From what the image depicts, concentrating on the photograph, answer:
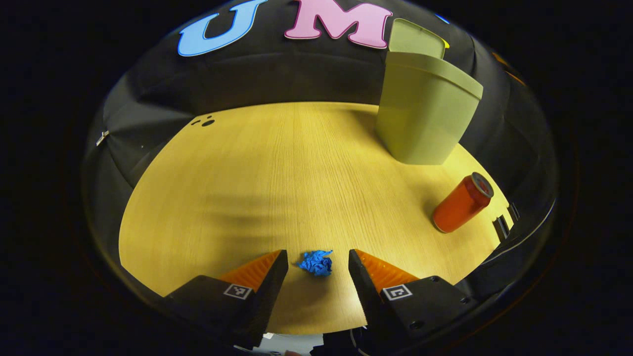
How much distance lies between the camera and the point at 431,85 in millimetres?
164

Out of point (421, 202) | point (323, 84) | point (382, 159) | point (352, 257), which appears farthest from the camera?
point (323, 84)

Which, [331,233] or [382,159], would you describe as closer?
[331,233]

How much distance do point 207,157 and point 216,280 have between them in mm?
317

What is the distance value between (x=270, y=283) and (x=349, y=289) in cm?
11.4

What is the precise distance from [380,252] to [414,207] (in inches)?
4.47

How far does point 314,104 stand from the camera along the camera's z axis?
0.525 metres

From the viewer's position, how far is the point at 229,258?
0.513ft

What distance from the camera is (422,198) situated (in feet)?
0.805

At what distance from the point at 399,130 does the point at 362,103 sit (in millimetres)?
372

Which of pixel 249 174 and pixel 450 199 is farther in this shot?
pixel 249 174

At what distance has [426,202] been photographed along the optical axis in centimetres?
23.8

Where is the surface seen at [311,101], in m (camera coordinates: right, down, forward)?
(-0.024, -0.359, 0.541)

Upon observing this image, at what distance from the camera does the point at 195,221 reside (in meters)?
0.184

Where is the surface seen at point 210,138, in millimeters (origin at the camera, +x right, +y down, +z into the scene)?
(-294, -138, 346)

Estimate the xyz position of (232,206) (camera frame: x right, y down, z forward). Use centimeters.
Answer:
(-12.8, 4.1, 21.2)

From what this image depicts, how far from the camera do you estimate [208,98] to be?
1.370 ft

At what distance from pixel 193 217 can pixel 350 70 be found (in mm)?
643

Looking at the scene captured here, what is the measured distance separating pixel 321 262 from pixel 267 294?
0.322ft

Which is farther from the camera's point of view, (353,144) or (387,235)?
(353,144)

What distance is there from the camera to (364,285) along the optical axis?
83 mm

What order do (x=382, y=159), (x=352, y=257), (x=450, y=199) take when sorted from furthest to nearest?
(x=382, y=159) → (x=450, y=199) → (x=352, y=257)

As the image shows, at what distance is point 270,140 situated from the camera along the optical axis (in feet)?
1.112
